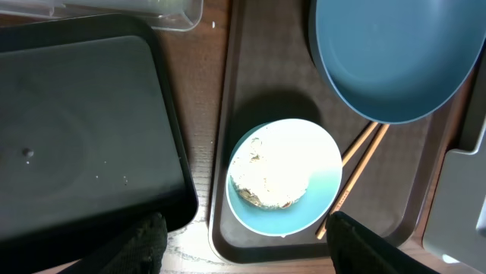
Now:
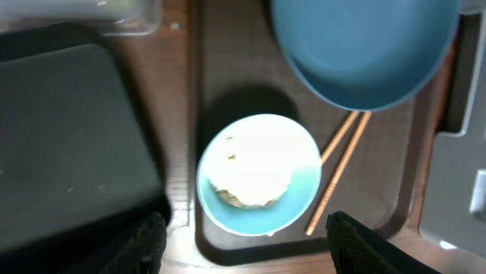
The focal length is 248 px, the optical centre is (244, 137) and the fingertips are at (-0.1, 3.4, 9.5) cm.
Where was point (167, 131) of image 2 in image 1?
[195, 126]
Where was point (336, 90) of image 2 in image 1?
[362, 100]
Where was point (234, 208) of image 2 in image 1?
[253, 208]
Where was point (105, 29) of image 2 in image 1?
[150, 22]
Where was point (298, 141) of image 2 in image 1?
[322, 147]
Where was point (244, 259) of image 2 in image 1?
[255, 258]
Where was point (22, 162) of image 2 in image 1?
[55, 145]
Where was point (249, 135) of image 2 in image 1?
[277, 138]
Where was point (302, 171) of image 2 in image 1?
[320, 176]
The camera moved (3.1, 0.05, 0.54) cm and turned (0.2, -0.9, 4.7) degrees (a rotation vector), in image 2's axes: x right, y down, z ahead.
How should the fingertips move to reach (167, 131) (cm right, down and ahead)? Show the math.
Match in image 1: (195, 126)
Lens distortion: small
Corrected for the turn = (195, 126) rotated by (-0.2, 0.9, -4.7) degrees = (198, 131)
Disparity in x = 198 - 167 = 31 px
Pixels from centre = 198 - 244 = -46 px
Depth = (focal length × move right - pixels from centre × move ahead) / disparity = (248 × 3.1 - (-46) × 0.54) / 31 = (768.8 - (-24.84)) / 31 = 793.64 / 31 = 25.6 cm
Right of the camera = (x - centre x) × depth / focal length = (167 - 244) × 25.6 / 248 = -7.9 cm
Down from the camera = (y - centre y) × depth / focal length = (131 - 137) × 25.6 / 248 = -0.6 cm
From the fingertips = (right, down, depth) - fingertips = (-7.9, -0.6, 25.6) - (-0.1, 3.4, 9.5) = (-7.8, -4.0, 16.1) cm
Would closing now pinch that exact spot? no
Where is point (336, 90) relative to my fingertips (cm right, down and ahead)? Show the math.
Match in image 1: (362, 100)
Lens distortion: small
Corrected for the turn = (362, 100) rotated by (-0.2, 0.9, -4.7) degrees = (363, 91)
Disparity in x = 363 - 336 = 27 px
Pixels from centre = 363 - 244 = 119 px
Depth = (focal length × move right - pixels from centre × move ahead) / disparity = (248 × 3.1 - 119 × 0.54) / 27 = (768.8 - 64.26) / 27 = 704.54 / 27 = 26.1 cm
Right of the camera = (x - centre x) × depth / focal length = (336 - 244) × 26.1 / 248 = 9.7 cm
Down from the camera = (y - centre y) × depth / focal length = (90 - 137) × 26.1 / 248 = -4.9 cm
From the fingertips = (right, down, depth) - fingertips = (9.7, -4.9, 26.1) - (-0.1, 3.4, 9.5) = (9.8, -8.3, 16.6) cm
Would closing now pinch that exact spot? no
